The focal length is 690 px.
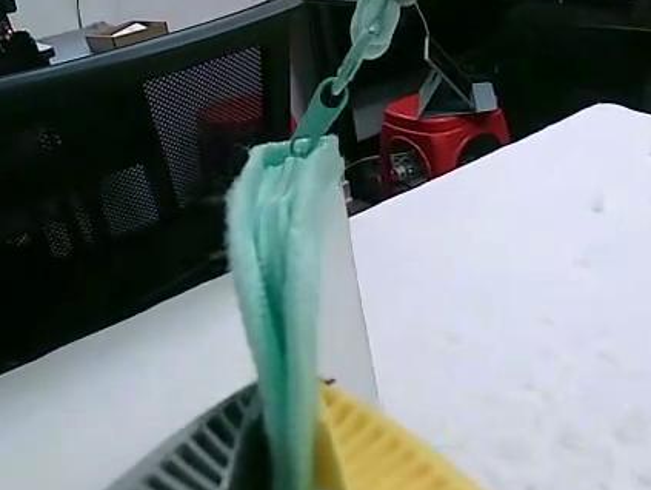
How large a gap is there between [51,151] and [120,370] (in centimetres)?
25.6

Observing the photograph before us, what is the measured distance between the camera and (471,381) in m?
0.39

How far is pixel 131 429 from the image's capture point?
1.350 ft

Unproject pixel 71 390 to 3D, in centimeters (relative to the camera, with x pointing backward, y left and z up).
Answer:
(-45.7, 16.6, -9.5)

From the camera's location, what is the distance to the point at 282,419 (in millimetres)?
119

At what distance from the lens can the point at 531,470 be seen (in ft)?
1.08

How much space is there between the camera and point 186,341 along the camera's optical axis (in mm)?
479

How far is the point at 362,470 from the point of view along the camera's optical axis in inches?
4.18

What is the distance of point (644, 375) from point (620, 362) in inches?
0.56

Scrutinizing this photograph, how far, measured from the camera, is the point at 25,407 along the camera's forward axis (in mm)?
453

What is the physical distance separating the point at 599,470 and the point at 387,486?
25.8cm

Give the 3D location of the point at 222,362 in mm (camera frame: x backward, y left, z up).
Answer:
(-450, 67, -77)

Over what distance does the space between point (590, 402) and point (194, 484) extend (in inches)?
11.90

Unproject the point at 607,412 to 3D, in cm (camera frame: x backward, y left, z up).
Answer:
(-34.9, -14.2, -8.4)

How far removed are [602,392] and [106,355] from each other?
32.1 centimetres

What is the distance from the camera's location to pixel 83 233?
2.234 feet

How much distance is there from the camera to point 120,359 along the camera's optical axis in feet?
1.56
